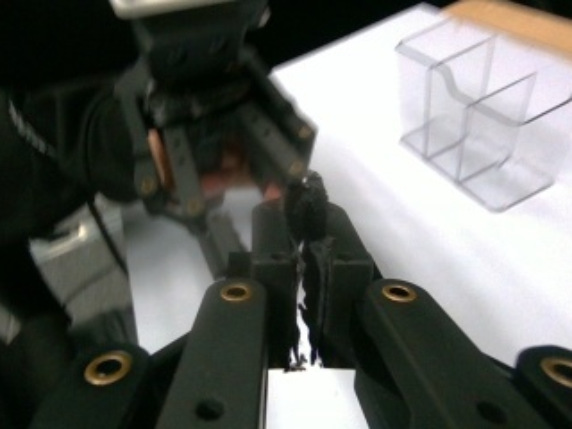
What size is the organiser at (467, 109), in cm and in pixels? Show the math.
Real span ≈ 13.0 cm
Edges: (402, 91), (569, 143)
Span in the image = √((569 - 402)² + (143 - 91)²) = 175 px
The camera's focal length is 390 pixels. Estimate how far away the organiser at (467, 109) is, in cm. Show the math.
Distance from the camera = focal length · real span / span in the image = 390 · 13.0 / 175 = 29.0 cm
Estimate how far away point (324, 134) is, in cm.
43.1
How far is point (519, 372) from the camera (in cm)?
5.9
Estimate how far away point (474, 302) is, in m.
0.264
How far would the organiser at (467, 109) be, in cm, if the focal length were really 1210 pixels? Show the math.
Distance from the camera = focal length · real span / span in the image = 1210 · 13.0 / 175 = 89.9 cm
